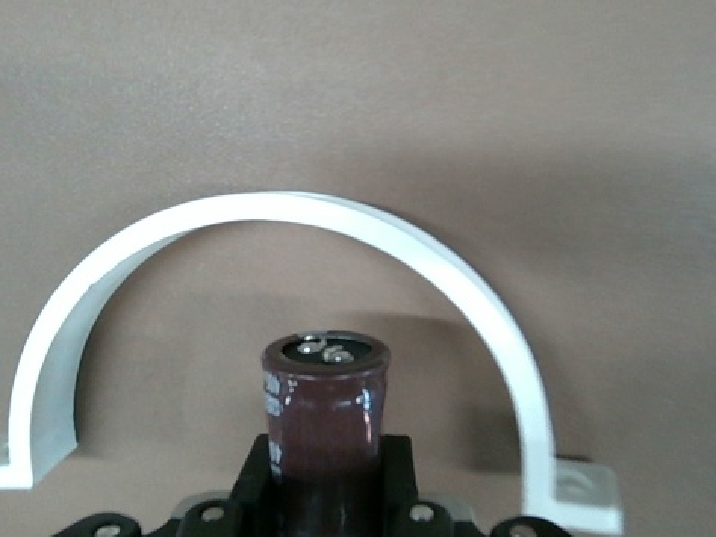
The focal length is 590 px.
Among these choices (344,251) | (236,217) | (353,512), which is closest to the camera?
(353,512)

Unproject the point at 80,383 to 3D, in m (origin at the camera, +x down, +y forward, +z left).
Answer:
(0.039, 0.200, 0.094)

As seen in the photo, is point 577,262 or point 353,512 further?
point 577,262

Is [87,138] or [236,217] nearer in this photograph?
[236,217]

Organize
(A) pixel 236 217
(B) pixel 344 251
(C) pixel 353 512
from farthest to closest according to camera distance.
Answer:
(B) pixel 344 251
(A) pixel 236 217
(C) pixel 353 512

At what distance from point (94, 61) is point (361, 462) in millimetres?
141

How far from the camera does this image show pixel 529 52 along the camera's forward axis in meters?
0.161

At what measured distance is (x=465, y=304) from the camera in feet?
0.505

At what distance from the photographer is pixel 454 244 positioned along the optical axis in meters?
0.173

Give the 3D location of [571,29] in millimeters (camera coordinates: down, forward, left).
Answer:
(-65, 158, -58)

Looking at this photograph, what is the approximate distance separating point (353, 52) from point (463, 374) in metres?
0.101

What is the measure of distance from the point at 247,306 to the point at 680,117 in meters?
0.137

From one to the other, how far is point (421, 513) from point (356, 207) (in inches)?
3.16

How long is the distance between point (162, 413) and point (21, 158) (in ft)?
0.309

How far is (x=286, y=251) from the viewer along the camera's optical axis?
0.181 meters

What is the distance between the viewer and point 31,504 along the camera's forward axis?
21.2 centimetres

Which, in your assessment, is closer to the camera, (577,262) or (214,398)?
(577,262)

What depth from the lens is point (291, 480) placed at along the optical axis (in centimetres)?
13.2

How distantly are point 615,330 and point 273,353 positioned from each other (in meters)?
0.102

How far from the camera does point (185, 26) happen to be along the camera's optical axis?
0.564 feet

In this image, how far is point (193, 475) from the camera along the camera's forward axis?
0.658 feet

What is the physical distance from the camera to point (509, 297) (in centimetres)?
17.4

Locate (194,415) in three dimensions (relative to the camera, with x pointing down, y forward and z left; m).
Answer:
(0.049, 0.196, 0.054)
